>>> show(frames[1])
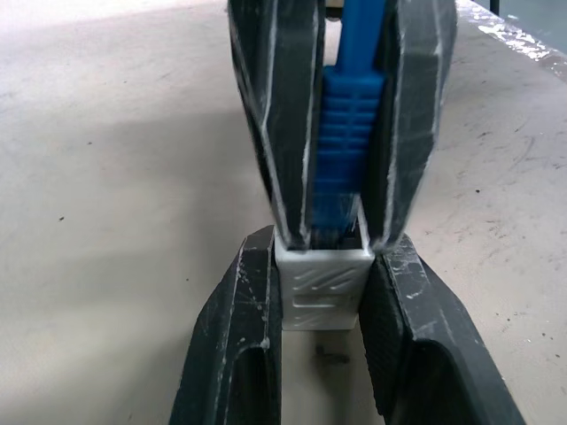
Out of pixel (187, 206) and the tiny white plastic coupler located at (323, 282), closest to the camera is the tiny white plastic coupler located at (323, 282).
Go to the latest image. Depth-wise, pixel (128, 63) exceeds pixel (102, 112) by 3.5cm.
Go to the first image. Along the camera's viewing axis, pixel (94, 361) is 8.7cm out.
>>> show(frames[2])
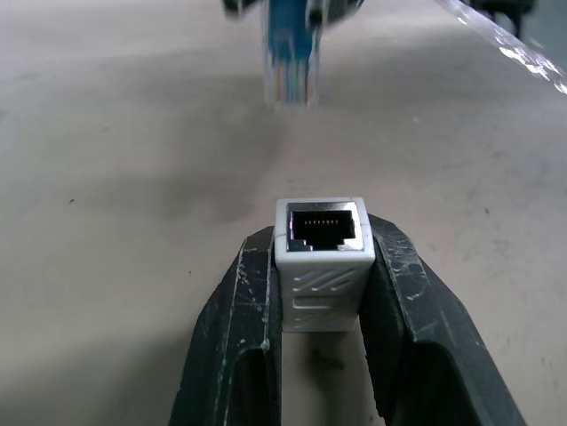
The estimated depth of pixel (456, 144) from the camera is 14.6cm.
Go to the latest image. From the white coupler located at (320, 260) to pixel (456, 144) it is 10.5cm.
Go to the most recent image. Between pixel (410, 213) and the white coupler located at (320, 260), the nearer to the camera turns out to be the white coupler located at (320, 260).
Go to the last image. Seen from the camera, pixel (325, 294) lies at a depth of 8.0cm.
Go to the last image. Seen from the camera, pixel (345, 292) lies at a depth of 8.0cm.
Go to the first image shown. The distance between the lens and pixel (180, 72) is 19.5cm.
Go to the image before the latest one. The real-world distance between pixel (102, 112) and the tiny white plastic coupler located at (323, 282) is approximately 15.0cm.
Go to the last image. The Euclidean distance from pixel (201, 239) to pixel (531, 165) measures 12.9cm.
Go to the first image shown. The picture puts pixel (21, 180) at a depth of 13.7cm.
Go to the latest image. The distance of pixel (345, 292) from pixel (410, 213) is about 5.4cm.
